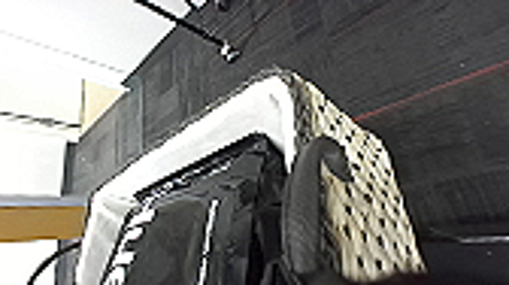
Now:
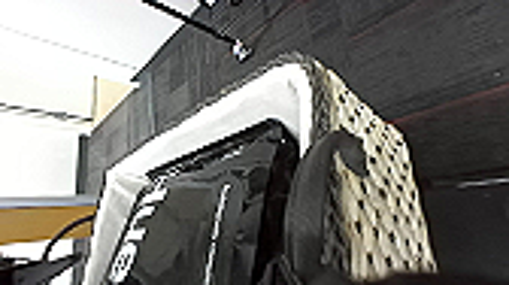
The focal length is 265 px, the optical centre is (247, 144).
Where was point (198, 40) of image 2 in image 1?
[188, 43]
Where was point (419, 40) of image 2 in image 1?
[393, 37]
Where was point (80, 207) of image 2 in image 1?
[64, 207]
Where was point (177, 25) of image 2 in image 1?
[168, 28]
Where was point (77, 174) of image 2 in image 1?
[62, 181]
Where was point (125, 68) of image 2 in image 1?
[112, 70]
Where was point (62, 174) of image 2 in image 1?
[47, 181]
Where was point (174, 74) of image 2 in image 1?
[164, 77]
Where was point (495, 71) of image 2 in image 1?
[460, 62]
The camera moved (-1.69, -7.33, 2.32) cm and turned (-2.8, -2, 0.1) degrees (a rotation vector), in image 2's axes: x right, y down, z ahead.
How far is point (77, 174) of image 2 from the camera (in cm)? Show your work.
Match in image 1: (62, 181)
Lens distortion: small
Corrected for the turn = (62, 181) rotated by (2.8, 2, -0.1) degrees = (76, 167)
Shift in y = 167 - 174 = -7 px, too small to triangulate
Estimated depth ≈ 302.5 cm
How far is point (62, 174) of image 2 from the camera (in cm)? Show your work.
Match in image 1: (47, 181)
Lens distortion: small
Corrected for the turn = (47, 181) rotated by (2.8, 2, -0.1) degrees = (62, 167)
Shift in y = 167 - 174 = -7 px, too small to triangulate
Estimated depth ≈ 292.7 cm
